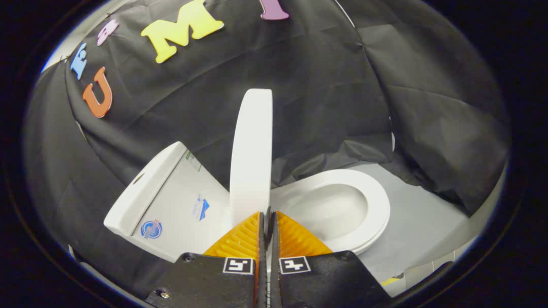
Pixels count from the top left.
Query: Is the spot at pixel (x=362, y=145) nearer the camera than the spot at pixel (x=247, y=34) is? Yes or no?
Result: no
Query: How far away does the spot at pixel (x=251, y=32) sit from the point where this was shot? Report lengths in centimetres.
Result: 57.2 centimeters
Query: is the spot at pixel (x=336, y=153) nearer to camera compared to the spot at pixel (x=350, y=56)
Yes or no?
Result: no
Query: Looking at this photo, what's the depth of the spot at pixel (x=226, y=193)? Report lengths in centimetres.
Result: 56.2 centimeters
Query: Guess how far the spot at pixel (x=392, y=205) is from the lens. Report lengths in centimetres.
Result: 65.3 centimeters
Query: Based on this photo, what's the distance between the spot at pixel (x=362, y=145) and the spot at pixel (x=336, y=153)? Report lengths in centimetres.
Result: 21.8 centimeters
